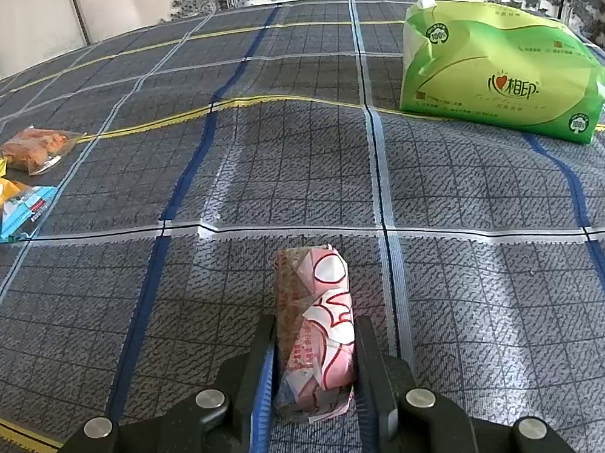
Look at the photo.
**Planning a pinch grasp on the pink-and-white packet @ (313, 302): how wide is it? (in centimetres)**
2.2 centimetres

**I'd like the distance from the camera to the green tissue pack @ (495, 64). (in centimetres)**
18.5 centimetres

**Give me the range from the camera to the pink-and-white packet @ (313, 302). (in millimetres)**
106 millimetres

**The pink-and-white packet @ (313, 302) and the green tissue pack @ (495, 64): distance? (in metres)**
0.177 metres

